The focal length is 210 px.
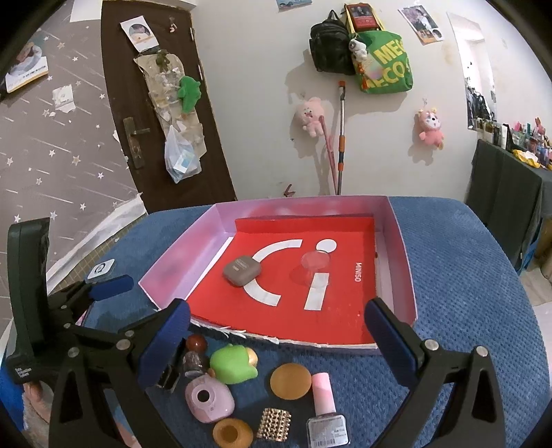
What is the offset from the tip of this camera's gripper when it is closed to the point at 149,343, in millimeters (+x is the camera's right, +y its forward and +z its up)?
(-50, -65, -4)

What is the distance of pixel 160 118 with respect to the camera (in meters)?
0.843

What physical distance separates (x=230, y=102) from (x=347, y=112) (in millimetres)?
779

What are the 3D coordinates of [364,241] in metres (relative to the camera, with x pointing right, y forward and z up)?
(0.137, 0.311, -0.003)

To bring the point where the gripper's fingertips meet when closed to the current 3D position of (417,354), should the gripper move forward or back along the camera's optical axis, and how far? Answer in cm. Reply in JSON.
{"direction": "back", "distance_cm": 7.2}

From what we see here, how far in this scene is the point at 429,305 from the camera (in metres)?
0.197

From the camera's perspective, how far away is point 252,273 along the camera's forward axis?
0.977 ft

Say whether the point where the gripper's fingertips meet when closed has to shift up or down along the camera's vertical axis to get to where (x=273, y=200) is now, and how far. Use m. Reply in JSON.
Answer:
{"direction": "up", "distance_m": 0.103}

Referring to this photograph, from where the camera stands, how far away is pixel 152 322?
3.07 inches

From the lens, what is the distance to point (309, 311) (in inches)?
9.38

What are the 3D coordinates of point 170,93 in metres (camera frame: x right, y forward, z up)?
(-0.585, 0.858, 0.806)

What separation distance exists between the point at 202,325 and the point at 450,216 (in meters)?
0.467

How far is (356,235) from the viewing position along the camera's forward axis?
1.072ft

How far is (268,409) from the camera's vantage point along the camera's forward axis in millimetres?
137

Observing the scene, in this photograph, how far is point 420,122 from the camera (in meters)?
0.894

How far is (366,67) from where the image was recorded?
0.738 m

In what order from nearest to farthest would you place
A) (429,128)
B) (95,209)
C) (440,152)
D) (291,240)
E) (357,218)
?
(357,218)
(291,240)
(95,209)
(429,128)
(440,152)

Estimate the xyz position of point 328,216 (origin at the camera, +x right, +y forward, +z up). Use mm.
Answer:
(86, 342, 38)

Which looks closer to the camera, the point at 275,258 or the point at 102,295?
the point at 102,295

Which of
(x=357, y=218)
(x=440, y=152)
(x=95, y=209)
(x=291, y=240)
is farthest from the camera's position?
(x=440, y=152)

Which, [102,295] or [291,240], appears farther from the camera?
[291,240]

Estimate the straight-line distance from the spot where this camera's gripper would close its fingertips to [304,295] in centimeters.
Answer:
14.2

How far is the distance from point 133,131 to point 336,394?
44.49 inches

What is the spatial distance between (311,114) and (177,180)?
82.5 cm

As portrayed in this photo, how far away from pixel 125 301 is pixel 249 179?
4.511ft

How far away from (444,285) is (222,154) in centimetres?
155.4

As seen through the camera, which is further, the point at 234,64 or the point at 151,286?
the point at 234,64
